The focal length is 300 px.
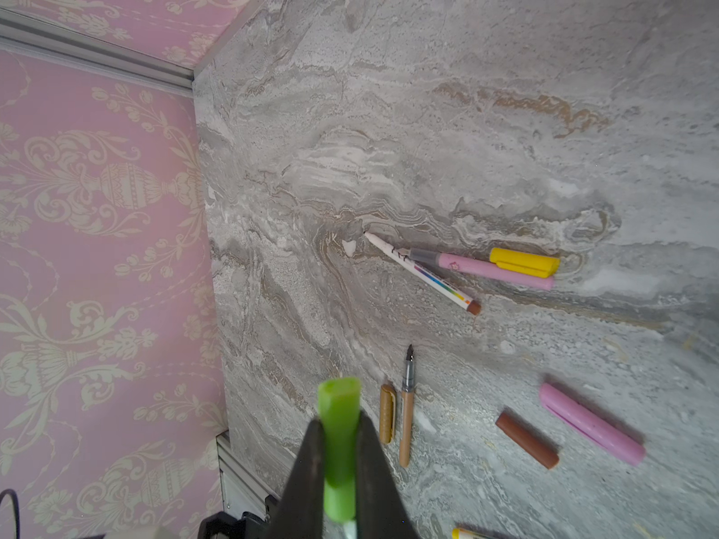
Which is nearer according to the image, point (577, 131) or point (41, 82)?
point (577, 131)

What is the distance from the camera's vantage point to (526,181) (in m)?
0.225

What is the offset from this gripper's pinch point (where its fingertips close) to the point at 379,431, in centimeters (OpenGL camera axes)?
(2.8, -11.5, -23.8)

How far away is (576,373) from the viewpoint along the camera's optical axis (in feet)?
0.725

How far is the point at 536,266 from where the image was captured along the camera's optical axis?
0.219 m

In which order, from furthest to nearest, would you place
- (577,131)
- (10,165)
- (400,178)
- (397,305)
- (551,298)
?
(10,165), (397,305), (400,178), (551,298), (577,131)

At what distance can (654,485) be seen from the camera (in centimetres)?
20.3

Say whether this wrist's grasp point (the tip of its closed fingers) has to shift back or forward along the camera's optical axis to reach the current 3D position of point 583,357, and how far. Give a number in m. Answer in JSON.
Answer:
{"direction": "forward", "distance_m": 0.122}

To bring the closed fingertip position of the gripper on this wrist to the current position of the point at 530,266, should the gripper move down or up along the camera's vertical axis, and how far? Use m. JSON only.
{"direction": "up", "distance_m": 0.051}

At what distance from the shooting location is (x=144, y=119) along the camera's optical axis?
0.553 metres

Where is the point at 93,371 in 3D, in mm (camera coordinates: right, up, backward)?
(-471, -168, -503)

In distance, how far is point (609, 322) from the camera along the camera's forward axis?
20.7cm

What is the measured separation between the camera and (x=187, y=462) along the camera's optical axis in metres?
0.630

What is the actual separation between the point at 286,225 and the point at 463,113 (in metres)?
0.256

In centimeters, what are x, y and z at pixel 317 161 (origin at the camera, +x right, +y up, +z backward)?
(-5.2, 12.2, -35.9)

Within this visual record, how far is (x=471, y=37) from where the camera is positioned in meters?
0.236

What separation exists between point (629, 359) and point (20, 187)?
74.8cm

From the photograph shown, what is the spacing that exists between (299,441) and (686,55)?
0.519 metres

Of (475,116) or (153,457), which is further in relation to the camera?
(153,457)

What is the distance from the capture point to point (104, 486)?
520mm

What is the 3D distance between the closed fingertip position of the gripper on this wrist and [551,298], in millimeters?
195

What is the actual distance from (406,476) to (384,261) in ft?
0.701

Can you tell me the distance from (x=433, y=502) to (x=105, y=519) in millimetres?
610

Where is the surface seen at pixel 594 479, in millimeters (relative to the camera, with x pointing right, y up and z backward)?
(159, -134, -222)

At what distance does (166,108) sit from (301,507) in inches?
28.99

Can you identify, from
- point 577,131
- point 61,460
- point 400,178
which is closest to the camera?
point 577,131

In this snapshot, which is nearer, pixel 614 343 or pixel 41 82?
pixel 614 343
